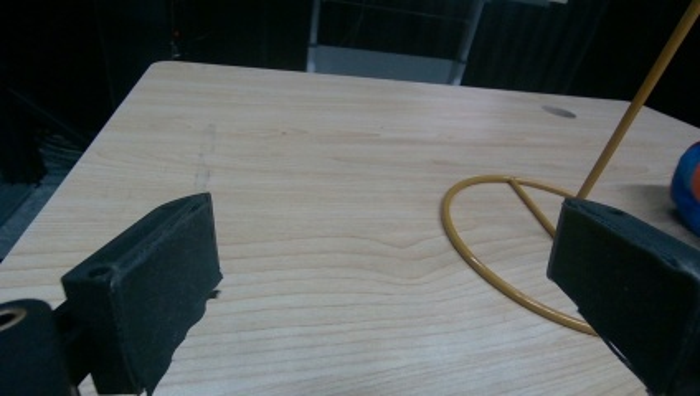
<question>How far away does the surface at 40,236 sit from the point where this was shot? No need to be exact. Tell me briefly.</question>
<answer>Looks like 18 cm.</answer>
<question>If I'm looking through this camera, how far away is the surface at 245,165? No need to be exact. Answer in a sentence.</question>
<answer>The depth is 27 cm.</answer>
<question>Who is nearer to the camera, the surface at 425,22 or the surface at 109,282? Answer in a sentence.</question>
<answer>The surface at 109,282 is the nearer one.</answer>
